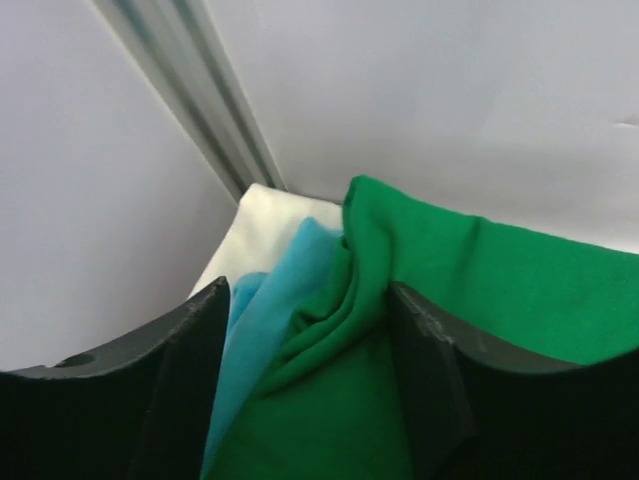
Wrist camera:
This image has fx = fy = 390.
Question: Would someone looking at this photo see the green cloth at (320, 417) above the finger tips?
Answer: no

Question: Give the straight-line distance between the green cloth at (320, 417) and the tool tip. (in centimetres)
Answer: 4.5cm

